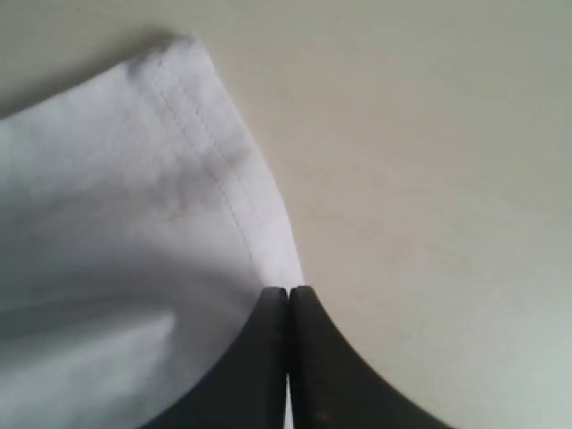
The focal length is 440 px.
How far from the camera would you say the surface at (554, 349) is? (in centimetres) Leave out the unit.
15.8
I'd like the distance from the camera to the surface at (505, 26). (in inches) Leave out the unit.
6.5
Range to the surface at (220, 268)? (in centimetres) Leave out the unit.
13.8
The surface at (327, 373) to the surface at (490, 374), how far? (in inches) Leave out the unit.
4.1
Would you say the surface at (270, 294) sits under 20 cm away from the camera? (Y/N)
Y
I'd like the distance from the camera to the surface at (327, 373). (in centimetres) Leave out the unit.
7.6
